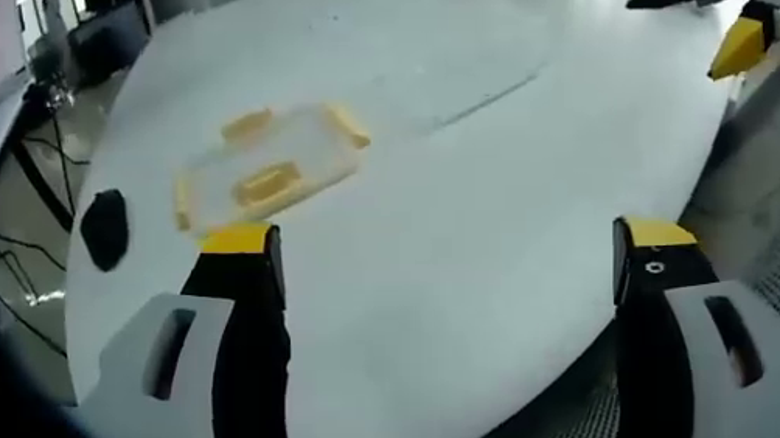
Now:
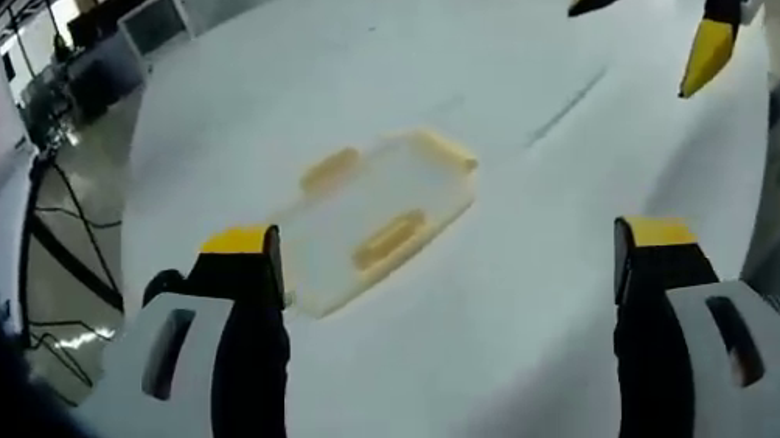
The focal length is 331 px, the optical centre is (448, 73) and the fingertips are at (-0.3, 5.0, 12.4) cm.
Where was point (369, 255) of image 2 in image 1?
[246, 194]
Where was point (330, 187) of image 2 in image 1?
[247, 140]
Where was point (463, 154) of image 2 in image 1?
[355, 130]
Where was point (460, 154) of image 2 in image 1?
[353, 129]
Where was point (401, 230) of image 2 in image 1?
[274, 179]
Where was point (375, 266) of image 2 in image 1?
[253, 205]
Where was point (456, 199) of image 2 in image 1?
[339, 165]
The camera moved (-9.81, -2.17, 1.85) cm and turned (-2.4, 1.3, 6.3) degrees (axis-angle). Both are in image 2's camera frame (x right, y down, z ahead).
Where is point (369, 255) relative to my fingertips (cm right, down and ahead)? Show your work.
Same point in image 1: (246, 194)
Lens distortion: too large to triangulate
Depth ≈ 19.0 cm
Right of the camera ≈ -5.2 cm
Down from the camera ≈ 12.0 cm
Offset = (right, down, depth) - fingertips = (-5.2, 12.0, 19.0) - (-0.3, 5.0, 12.4) = (-4.9, 7.0, 6.6) cm
Between the fingers? no
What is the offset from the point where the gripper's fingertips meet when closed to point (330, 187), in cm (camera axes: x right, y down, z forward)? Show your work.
Same point in image 1: (247, 140)
Lens distortion: too large to triangulate
Depth ≈ 27.1 cm
Right of the camera ≈ -10.6 cm
Down from the camera ≈ 10.2 cm
Offset = (right, down, depth) - fingertips = (-10.6, 10.2, 27.1) - (-0.3, 5.0, 12.4) = (-10.3, 5.2, 14.7) cm
Between the fingers? no
